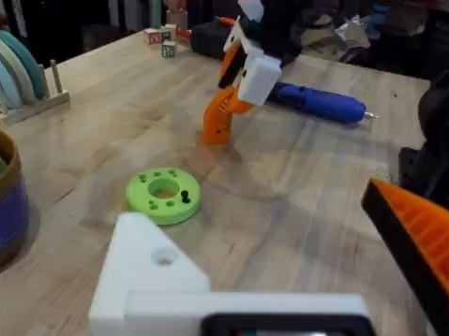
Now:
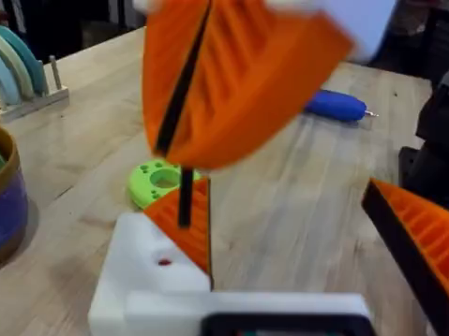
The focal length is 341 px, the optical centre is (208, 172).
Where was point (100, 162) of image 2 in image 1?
[101, 165]
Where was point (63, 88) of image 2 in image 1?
[63, 92]
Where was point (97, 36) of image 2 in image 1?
[98, 40]
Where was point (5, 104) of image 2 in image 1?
[6, 108]
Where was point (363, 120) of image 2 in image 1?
[363, 121]
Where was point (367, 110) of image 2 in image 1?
[367, 112]
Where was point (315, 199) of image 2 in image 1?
[315, 201]
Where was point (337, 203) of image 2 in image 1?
[338, 204]
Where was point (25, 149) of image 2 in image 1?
[26, 152]
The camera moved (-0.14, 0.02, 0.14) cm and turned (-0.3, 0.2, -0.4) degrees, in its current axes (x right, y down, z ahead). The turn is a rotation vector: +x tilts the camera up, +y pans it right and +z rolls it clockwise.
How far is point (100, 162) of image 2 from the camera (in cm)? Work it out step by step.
Match in image 1: (101, 165)
Lens distortion: small
Without the rotation = (101, 165) rotated by (0.3, -0.2, 0.4) degrees = (100, 162)
Parallax in x = 100 - 100 = 0 px, too small to triangulate
Estimated depth ≈ 46.6 cm
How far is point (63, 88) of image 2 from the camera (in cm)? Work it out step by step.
Match in image 1: (63, 92)
Lens distortion: small
Without the rotation = (63, 92) rotated by (0.3, -0.2, 0.4) degrees = (62, 89)
Parallax in x = 62 - 63 = -1 px, too small to triangulate
Estimated depth ≈ 59.7 cm
